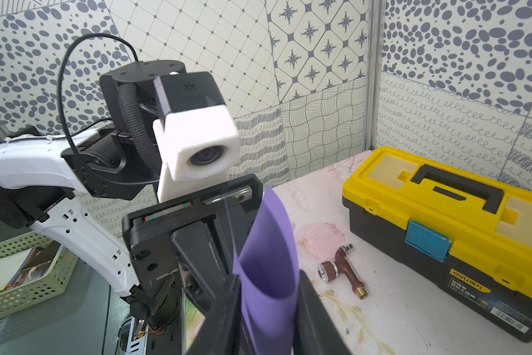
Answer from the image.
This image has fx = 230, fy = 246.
How far is the yellow toolbox at (x=500, y=243) from my fingertips?
Answer:
Straight-line range from the fingertips to the yellow toolbox at (x=500, y=243): 44.1 centimeters.
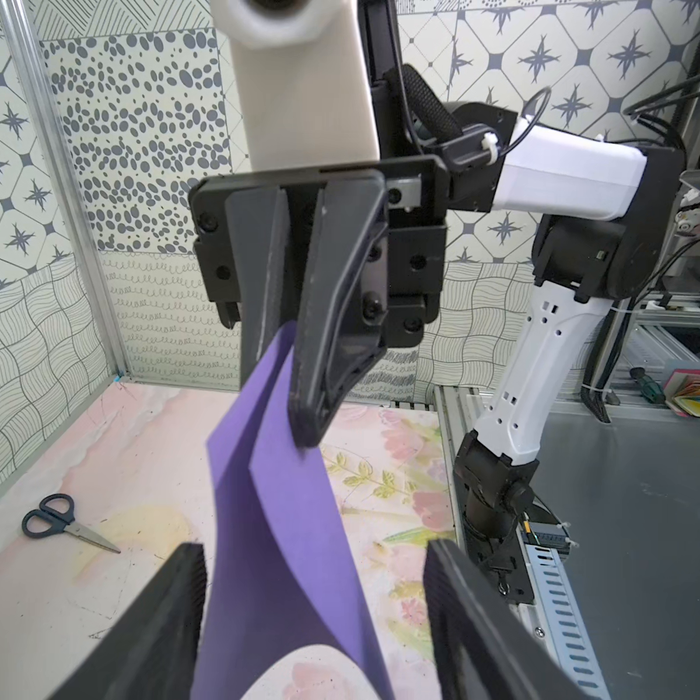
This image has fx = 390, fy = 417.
How far is the paper at (x=277, y=472) from my fingertips?
Answer:
Straight-line range from the fingertips to the paper at (x=277, y=472): 2.9 centimeters.
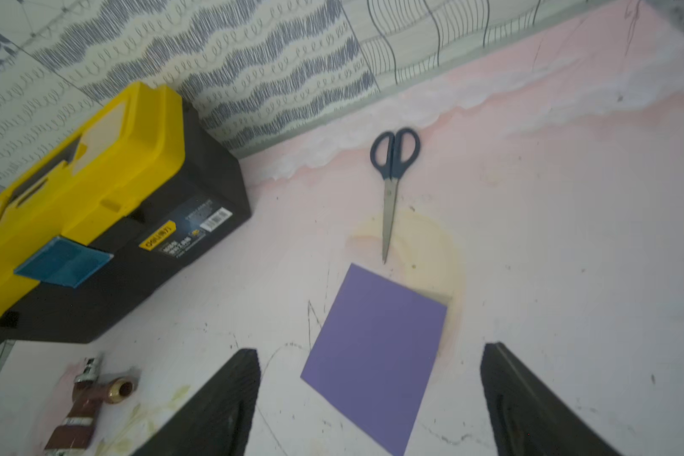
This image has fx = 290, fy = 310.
How far is the paper at (x=369, y=364) from my fingertips?
Answer:
Straight-line range from the fingertips to the paper at (x=369, y=364): 20.2 centimeters.
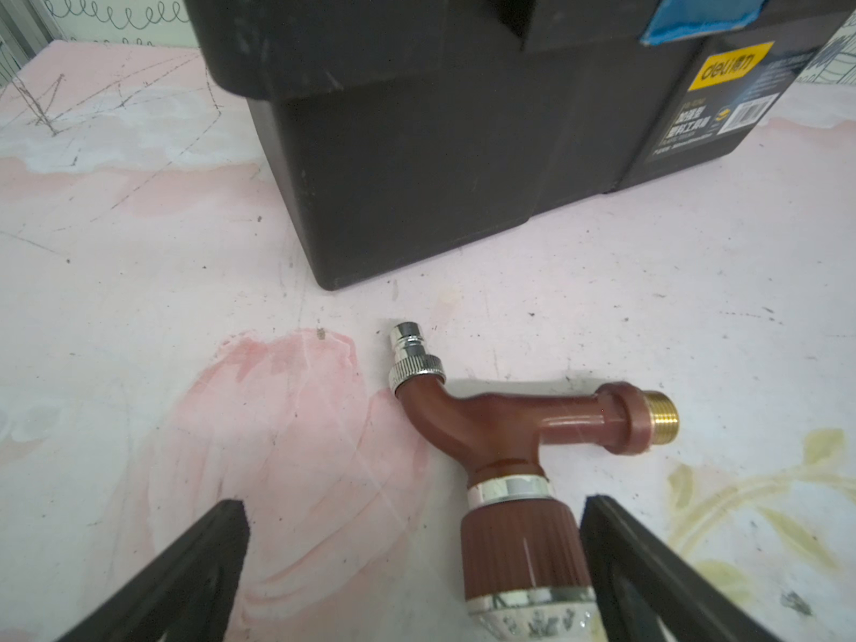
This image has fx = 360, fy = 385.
How far is the brown hose fitting at (x=526, y=574) from my fingertips?
Answer:
Straight-line range from the fingertips to the brown hose fitting at (x=526, y=574): 3.5 centimeters.
